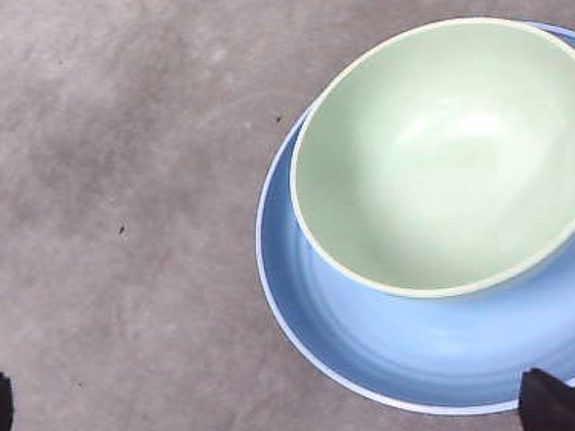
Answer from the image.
3D distance between the spot at pixel column 244, row 177 and the pale mint-green ridged ceramic bowl at pixel column 453, row 155 - 12.1 centimeters
the spot at pixel column 298, row 381 camera depth - 34.1 centimeters
camera-nearest of the spot at pixel column 121, row 164 and the spot at pixel column 227, row 304 - The spot at pixel column 227, row 304
the spot at pixel column 394, row 60 vs the spot at pixel column 106, row 60 farther - The spot at pixel column 106, row 60
distance camera to the pale mint-green ridged ceramic bowl at pixel column 453, row 155 - 36.4 centimeters
depth to the spot at pixel column 244, row 177 - 40.9 centimeters
